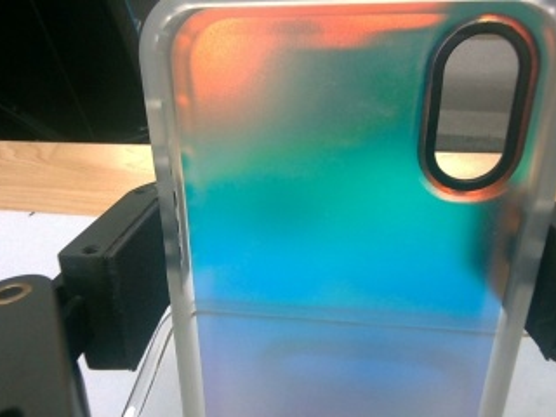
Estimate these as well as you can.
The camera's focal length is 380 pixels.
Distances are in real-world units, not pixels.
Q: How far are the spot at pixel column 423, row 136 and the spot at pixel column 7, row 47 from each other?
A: 53.8 inches
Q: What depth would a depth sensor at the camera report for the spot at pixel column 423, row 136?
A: 2.8 inches
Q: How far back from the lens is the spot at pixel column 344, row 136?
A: 2.9 inches
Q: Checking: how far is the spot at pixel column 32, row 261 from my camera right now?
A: 8.7 inches
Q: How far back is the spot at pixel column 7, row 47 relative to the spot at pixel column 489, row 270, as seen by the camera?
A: 40.2 inches
